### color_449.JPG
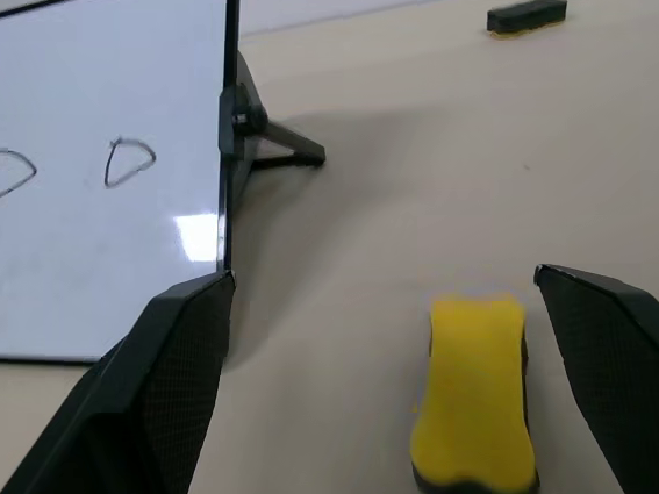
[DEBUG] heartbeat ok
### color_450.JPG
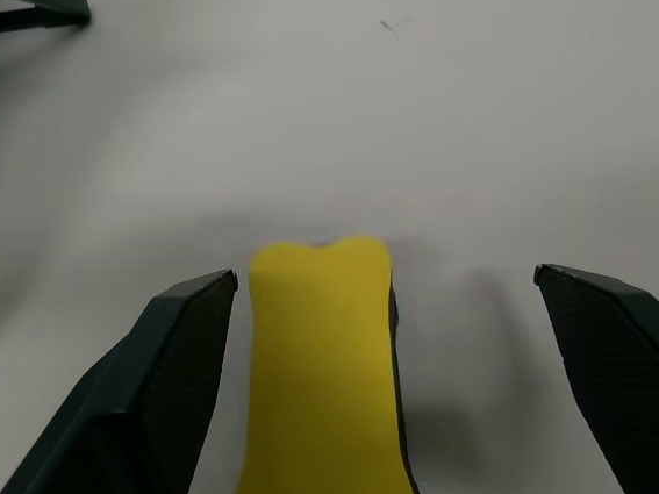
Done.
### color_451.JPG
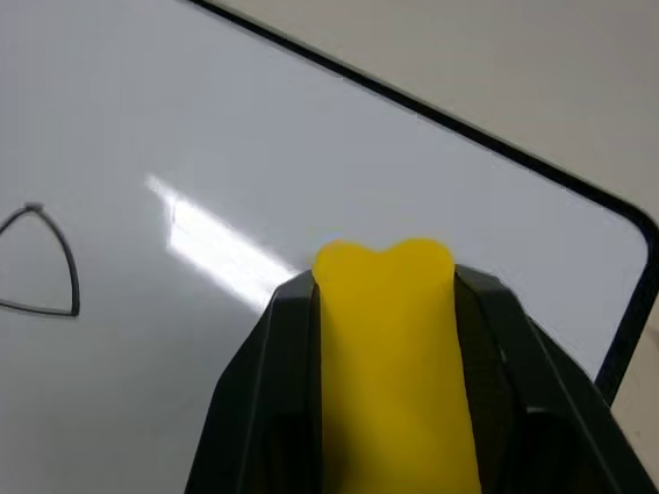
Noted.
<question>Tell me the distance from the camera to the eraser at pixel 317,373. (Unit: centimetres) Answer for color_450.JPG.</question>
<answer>9.3</answer>
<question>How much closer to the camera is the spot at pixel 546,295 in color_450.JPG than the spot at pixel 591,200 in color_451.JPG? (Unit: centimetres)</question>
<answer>2.5</answer>
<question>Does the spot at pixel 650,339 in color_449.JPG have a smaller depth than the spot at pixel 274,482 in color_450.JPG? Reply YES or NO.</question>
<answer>YES</answer>
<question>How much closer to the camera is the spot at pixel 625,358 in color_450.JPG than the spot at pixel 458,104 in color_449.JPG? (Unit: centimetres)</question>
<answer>25.1</answer>
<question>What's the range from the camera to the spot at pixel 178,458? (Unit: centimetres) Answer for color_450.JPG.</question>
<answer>7.0</answer>
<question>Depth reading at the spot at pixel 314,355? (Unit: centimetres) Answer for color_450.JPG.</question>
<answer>9.6</answer>
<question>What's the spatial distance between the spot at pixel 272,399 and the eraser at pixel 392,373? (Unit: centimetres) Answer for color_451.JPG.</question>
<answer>3.2</answer>
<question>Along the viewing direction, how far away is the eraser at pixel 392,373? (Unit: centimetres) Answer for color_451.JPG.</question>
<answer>8.7</answer>
